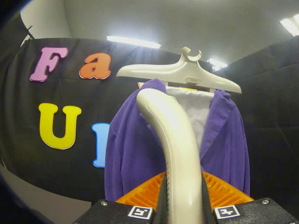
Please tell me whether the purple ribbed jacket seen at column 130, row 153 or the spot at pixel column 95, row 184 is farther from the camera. The spot at pixel column 95, row 184.
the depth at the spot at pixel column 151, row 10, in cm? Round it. Around 163 cm.
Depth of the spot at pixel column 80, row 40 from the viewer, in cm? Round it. Around 87 cm.
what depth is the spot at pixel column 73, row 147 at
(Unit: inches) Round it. Around 29 in.
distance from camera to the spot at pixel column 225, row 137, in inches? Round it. Around 11 in.
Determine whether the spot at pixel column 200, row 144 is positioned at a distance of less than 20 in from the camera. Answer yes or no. Yes.
